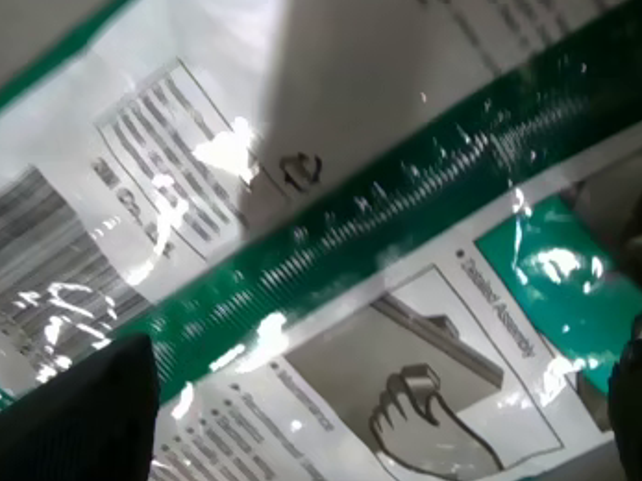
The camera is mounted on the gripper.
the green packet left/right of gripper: Right.
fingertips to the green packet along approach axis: 3 cm.
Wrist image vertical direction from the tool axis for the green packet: Up.
